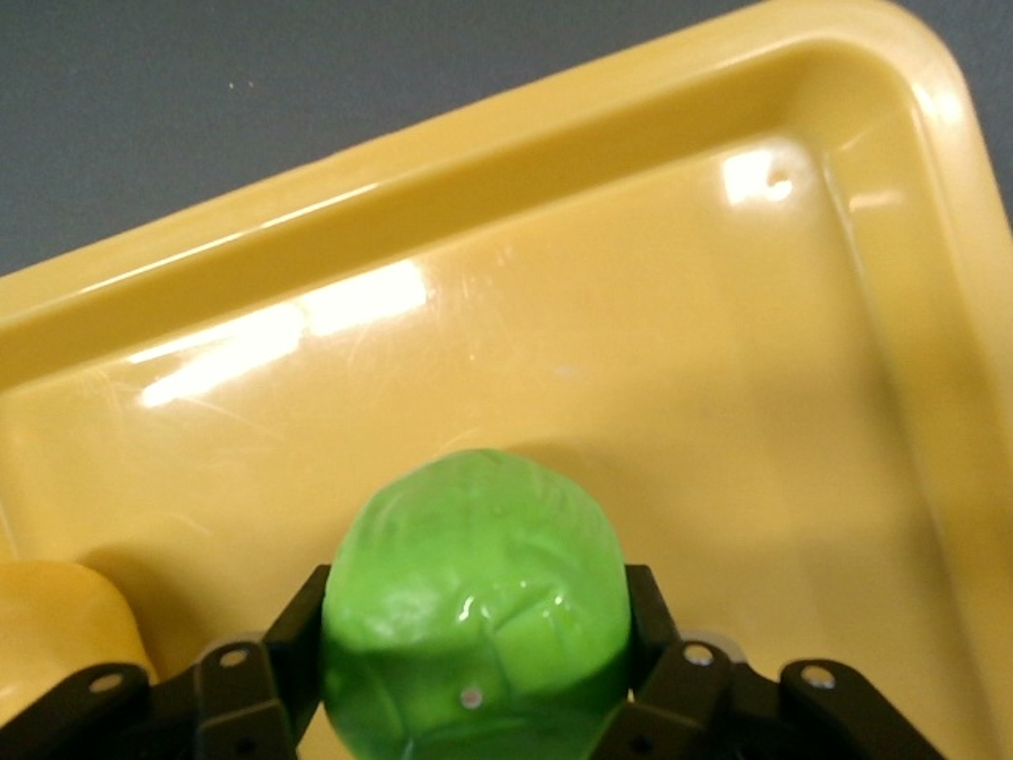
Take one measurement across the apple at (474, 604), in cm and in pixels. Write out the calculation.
Actual size ≈ 6.1 cm
Opposite edges: (323, 604), (630, 604)
Size in the image = 630 - 323 = 307 px
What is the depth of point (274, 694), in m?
0.10
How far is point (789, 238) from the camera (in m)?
0.18
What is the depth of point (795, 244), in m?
0.18
